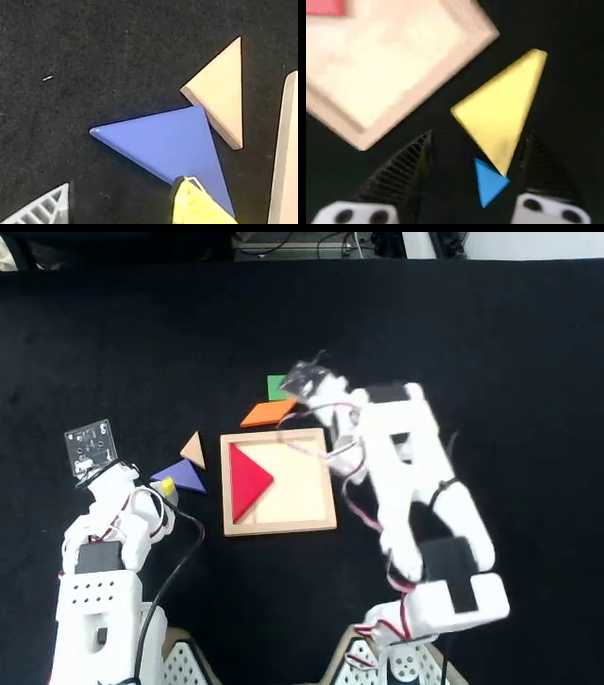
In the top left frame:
[request] Give me the range from the camera to the blue triangle seen at (169, 145). (Unit: centimeters)
[reply] Around 16.2 cm.
[request] Give me the depth of the square wooden tray seen at (285, 166). (Unit: centimeters)
[reply] Around 17.7 cm.
[request] the depth at the bare wood triangle seen at (219, 93)? (Unit: centimeters)
[reply] Around 17.4 cm.
